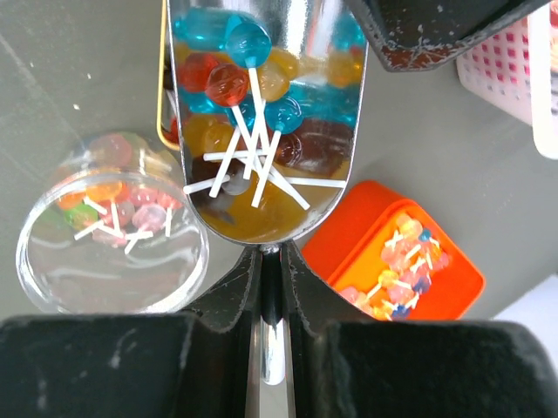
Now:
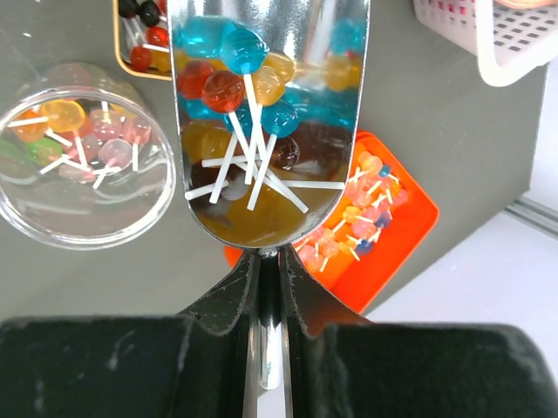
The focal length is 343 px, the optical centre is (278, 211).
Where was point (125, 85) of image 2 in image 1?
[162, 154]
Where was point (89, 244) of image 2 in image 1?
hidden
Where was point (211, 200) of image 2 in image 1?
moved
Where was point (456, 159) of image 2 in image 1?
[500, 221]
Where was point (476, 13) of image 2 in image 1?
[532, 86]
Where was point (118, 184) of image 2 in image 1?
[149, 247]
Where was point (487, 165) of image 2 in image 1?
[534, 226]
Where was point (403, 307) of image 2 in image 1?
hidden
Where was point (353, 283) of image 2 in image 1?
hidden
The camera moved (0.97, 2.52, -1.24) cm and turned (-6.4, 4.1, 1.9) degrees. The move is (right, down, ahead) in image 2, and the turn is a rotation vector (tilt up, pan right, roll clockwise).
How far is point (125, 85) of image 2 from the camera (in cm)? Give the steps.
In image 1: (162, 154)
Lens distortion: small
With the camera's turn undone = (162, 154) rotated by (6.4, -4.1, -1.9) degrees = (128, 116)
Shift in y = 116 - 85 = 31 px
Pixels from centre = 116 - 211 = -95 px
Depth = (focal length · move down - pixels from centre · move ahead) / shift = (343 · 2.52 - (-95) · (-1.24)) / 31 = (864.36 - 117.8) / 31 = 746.56 / 31 = 24.1 cm
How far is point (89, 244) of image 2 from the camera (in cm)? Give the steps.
In image 1: hidden, so can't triangulate
Estimated depth ≈ 19.1 cm
